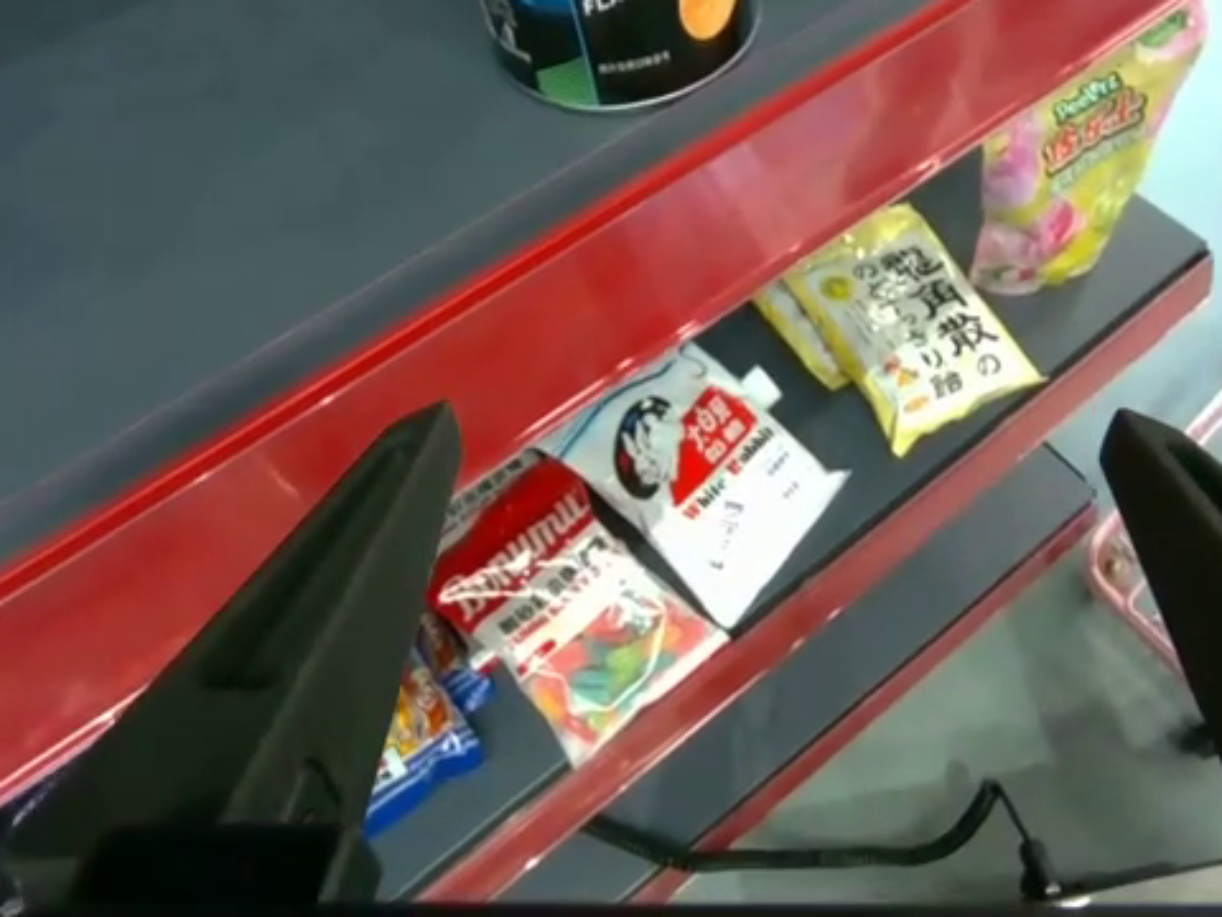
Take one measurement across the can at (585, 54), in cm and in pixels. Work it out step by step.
True size ≈ 5.6 cm
Opposite edges: (497, 54), (739, 54)
Size in the image = 739 - 497 = 242 px
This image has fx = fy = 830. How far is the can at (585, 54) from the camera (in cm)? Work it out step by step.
Depth = focal length · true size / size in the image = 830 · 5.6 / 242 = 19.2 cm
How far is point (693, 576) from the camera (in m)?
0.56
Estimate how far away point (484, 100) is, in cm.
19.3
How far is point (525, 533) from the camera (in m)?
0.55
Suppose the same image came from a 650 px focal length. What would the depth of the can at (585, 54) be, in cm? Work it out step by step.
Depth = focal length · true size / size in the image = 650 · 5.6 / 242 = 15.0 cm
